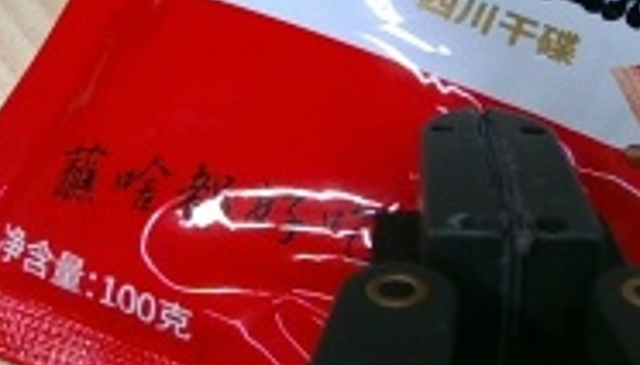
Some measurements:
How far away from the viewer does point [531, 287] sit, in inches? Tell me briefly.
Roughly 2.9 inches.
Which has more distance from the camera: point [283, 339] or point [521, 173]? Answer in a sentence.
My answer is point [283, 339].
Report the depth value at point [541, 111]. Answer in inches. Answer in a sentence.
Its depth is about 4.4 inches.
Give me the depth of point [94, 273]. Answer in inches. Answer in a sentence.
I'd estimate 4.9 inches.
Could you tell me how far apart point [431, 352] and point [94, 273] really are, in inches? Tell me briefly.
Around 3.0 inches, point to point.
